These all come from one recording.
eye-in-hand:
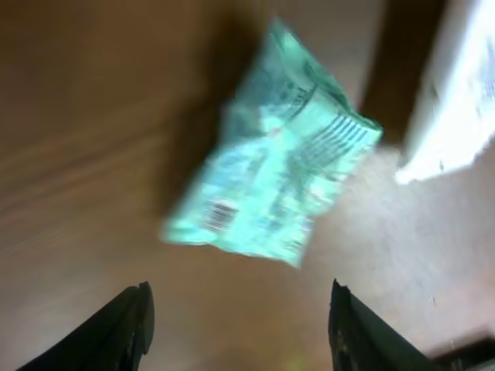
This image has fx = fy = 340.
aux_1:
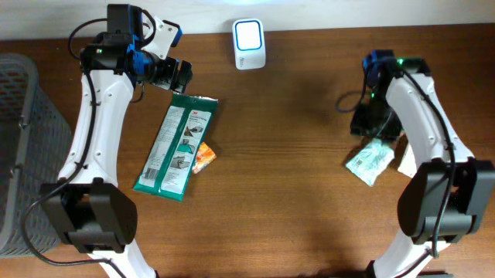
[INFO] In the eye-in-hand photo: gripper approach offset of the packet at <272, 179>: 9 cm
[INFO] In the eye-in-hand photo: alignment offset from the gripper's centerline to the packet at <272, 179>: 2 cm right; 0 cm up
